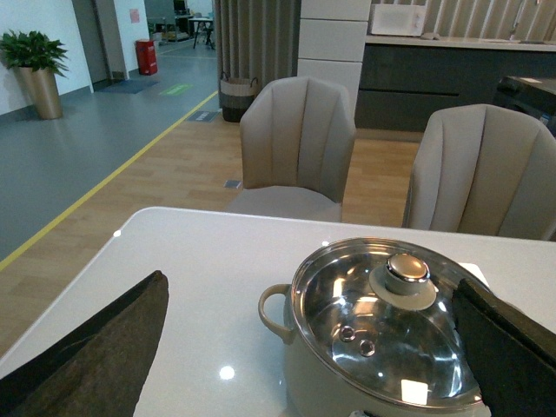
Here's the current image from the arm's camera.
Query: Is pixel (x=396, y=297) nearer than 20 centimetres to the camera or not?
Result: nope
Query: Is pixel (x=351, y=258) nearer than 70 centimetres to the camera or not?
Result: yep
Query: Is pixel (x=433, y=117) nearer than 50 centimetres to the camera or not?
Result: nope
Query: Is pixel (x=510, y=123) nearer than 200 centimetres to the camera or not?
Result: yep
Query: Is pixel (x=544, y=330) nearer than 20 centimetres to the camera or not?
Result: yep
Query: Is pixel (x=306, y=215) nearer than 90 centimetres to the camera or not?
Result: nope
